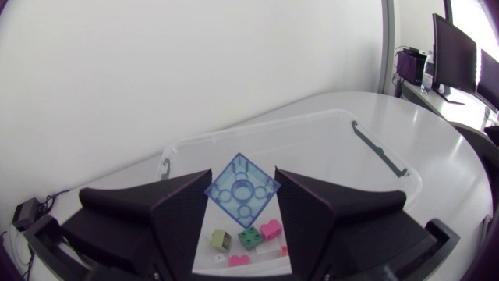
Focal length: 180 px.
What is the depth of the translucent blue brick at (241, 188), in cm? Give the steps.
Actual span ≈ 3.1 cm
Opposite edges: (221, 172), (264, 208)
Apparent span = √((264 - 221)² + (208 - 172)²) = 56 px
Distance = focal length · actual span / apparent span = 180 · 3.1 / 56 = 10.0 cm
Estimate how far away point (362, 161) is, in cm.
21.4
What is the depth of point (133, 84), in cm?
40.5
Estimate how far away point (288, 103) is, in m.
0.705
